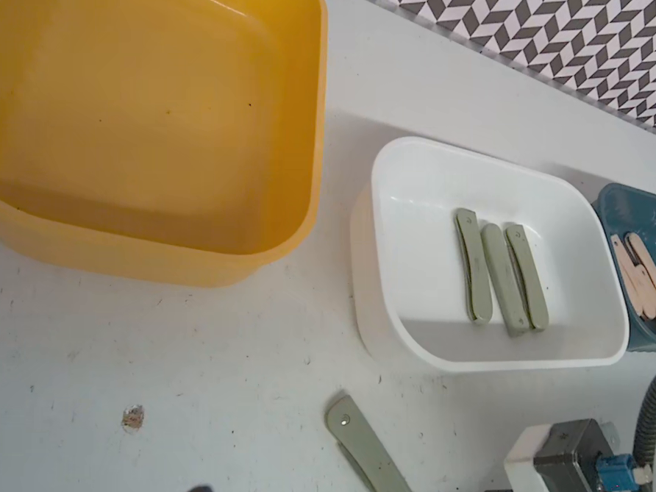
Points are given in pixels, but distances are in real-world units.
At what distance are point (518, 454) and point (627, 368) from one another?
0.31 meters

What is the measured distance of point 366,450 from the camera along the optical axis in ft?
1.08

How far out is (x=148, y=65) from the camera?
1.236 feet

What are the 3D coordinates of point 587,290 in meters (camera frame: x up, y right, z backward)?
(-0.040, 0.245, -0.427)

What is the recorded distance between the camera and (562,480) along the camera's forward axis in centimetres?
22.3

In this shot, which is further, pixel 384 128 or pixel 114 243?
pixel 384 128

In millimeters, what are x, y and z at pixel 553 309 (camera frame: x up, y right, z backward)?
(-59, 221, -450)

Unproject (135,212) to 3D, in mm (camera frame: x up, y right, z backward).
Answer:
(19, -111, -338)

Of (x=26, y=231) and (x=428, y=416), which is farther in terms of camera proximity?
(x=428, y=416)

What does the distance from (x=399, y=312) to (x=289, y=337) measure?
90mm

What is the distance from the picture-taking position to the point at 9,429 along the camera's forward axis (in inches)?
11.08

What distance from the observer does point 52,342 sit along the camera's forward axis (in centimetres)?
30.1

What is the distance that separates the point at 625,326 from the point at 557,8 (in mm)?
378

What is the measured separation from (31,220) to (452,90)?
0.40 meters

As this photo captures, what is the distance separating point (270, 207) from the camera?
363mm

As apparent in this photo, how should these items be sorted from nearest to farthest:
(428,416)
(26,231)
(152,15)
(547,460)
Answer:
1. (547,460)
2. (26,231)
3. (428,416)
4. (152,15)

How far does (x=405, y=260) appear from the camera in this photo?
40.7 centimetres

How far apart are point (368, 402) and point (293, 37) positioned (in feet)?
0.88

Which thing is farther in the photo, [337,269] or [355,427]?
[337,269]

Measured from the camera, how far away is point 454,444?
362mm

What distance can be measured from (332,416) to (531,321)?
210 millimetres

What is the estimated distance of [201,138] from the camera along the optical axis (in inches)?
14.66

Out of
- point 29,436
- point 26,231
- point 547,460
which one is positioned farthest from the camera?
point 29,436
